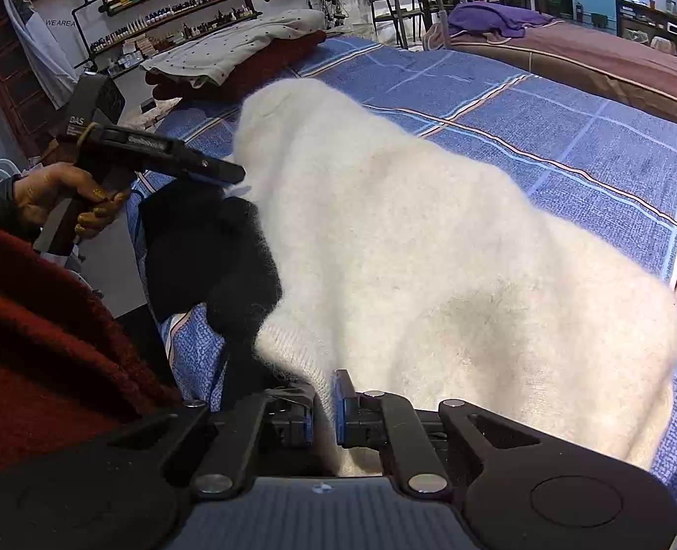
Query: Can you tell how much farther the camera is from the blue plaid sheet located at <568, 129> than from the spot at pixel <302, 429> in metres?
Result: 0.27 metres
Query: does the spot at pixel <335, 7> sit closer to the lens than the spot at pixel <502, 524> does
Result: No
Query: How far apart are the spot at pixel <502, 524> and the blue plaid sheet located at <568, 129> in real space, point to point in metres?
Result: 0.46 metres
